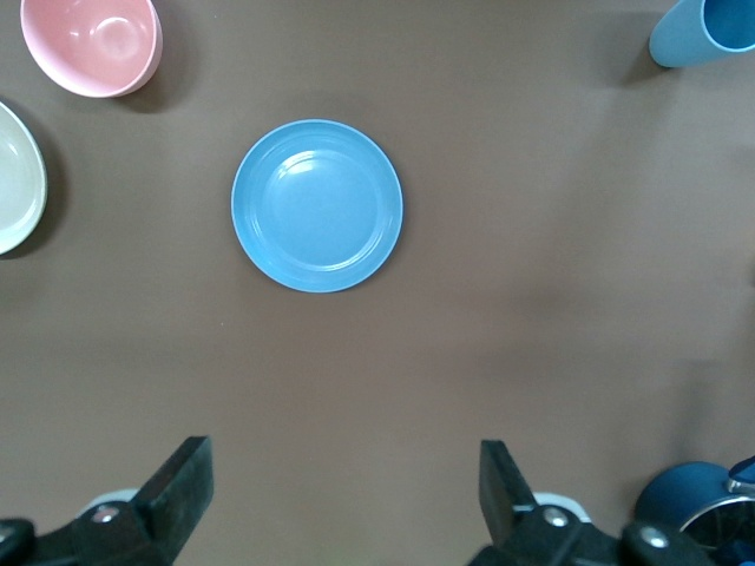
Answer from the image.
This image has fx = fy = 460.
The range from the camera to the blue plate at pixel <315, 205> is 0.549m.
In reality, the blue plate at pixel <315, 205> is 0.203m wide.
